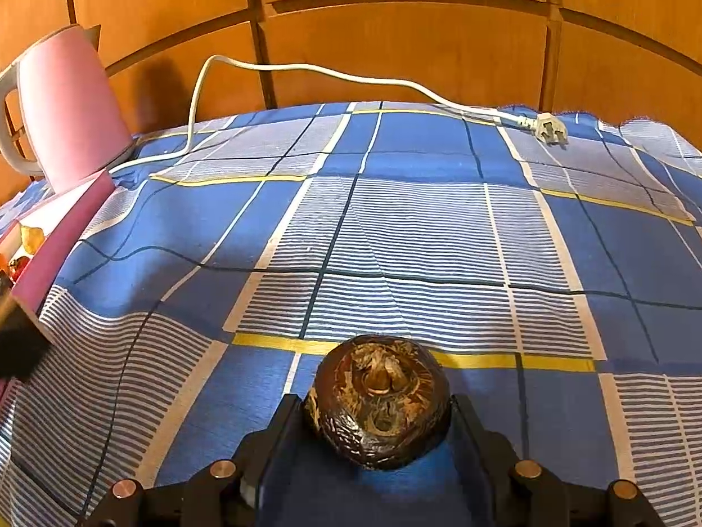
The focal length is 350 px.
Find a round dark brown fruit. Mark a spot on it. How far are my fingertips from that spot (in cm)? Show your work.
Where the fingertips would meet: pixel (377, 406), depth ≈ 12.9 cm
Round dark brown fruit: pixel (379, 396), depth ≈ 10.1 cm
Forward = object depth - fingertip depth = 10.1 - 12.9 = -2.8 cm
Right of the fingertips ≈ 0.0 cm
Down from the fingertips ≈ -1.1 cm
Straight-line distance = √(forward² + right² + down²) = √((-2.8)² + 0.0² + (-1.1)²) = 3.0 cm
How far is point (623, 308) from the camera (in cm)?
14.9
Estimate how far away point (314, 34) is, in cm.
34.0
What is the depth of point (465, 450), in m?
0.09
